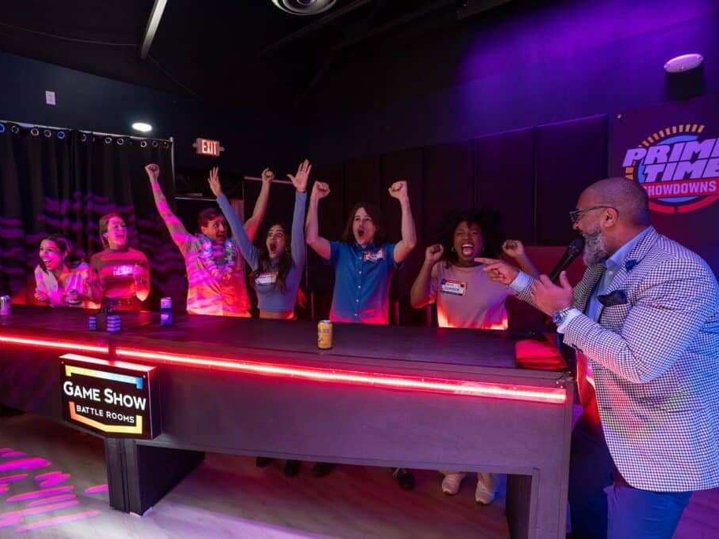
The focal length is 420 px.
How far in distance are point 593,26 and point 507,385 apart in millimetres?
3903

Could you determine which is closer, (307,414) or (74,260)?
(307,414)

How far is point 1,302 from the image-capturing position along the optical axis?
2681mm

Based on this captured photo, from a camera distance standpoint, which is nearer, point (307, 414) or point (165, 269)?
point (307, 414)

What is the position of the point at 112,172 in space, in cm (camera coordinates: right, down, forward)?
(-240, -94, 405)

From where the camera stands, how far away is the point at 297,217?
2.69m

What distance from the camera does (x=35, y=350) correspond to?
2.30m

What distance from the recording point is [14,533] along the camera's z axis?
2012 mm

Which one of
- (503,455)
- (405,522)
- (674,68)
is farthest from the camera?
(674,68)

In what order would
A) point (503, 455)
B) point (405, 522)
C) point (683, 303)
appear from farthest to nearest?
point (405, 522) > point (503, 455) > point (683, 303)

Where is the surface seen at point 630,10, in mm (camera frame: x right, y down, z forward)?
(2349, -2247, 3674)

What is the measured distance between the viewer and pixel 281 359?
177 cm

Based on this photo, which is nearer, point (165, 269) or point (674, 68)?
point (674, 68)

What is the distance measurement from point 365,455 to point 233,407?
62cm

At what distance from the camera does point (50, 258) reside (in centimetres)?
304

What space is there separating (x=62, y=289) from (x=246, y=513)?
2.18m

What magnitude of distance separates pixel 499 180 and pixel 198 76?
11.6ft

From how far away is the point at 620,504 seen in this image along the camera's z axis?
52.7 inches

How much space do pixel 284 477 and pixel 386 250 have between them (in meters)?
1.52

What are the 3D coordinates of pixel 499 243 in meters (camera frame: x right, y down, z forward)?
(0.95, -0.18, 2.86)

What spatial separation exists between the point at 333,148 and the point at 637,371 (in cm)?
527

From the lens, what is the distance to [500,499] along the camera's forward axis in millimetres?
2308

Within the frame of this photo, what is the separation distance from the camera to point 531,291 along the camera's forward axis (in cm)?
153
